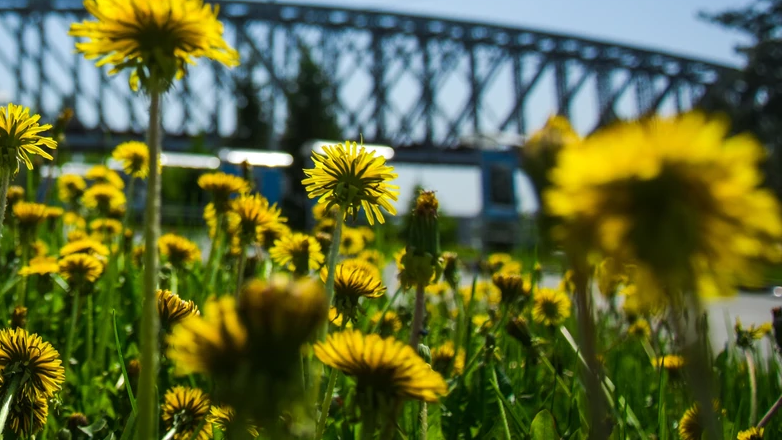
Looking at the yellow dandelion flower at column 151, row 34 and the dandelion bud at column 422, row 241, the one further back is the dandelion bud.
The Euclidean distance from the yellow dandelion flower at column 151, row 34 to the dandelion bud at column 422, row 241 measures 0.143 metres.
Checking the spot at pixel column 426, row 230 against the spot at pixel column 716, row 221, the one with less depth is the spot at pixel column 716, row 221.
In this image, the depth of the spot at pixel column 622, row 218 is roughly 0.198 metres.
